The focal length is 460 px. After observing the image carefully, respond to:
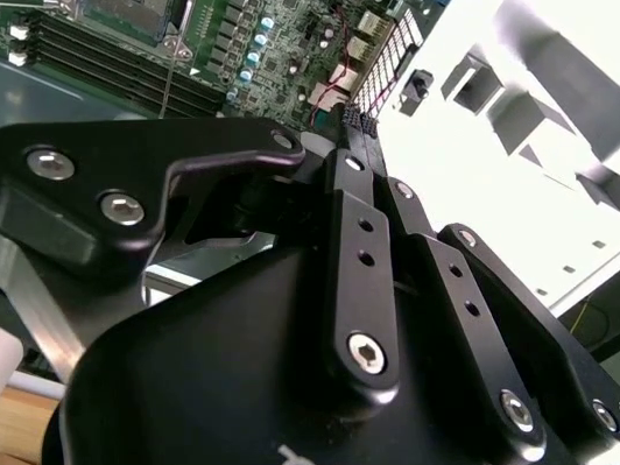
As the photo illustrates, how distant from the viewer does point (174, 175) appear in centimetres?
8.9

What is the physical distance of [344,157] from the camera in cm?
12.8

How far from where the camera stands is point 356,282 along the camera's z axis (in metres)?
0.083

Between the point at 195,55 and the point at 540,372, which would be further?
the point at 195,55

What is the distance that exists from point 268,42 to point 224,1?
0.039 metres

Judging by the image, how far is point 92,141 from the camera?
0.273 ft

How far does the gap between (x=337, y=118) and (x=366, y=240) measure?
0.077 metres

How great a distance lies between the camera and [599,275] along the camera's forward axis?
48.2cm

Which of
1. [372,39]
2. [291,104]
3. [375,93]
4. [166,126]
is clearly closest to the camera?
[166,126]

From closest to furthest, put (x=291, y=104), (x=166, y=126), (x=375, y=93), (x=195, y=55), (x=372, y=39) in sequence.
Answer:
1. (x=166, y=126)
2. (x=375, y=93)
3. (x=372, y=39)
4. (x=195, y=55)
5. (x=291, y=104)

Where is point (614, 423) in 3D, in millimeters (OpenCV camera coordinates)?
(60, 38, 91)

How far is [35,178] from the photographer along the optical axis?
0.071 m

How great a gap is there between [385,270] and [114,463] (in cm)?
5.7

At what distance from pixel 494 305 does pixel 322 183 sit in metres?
0.054

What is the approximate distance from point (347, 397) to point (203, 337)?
22 mm

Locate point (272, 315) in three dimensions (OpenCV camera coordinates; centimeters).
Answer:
(-0.6, 1.4, 7.8)

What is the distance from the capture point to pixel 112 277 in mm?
74

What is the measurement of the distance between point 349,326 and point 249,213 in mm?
50

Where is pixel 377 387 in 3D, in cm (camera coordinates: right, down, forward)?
(1.0, 2.2, 6.6)

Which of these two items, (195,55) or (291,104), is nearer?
(195,55)

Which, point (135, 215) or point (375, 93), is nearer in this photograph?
point (135, 215)

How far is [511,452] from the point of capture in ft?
0.234

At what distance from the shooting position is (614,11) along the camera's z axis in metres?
0.309
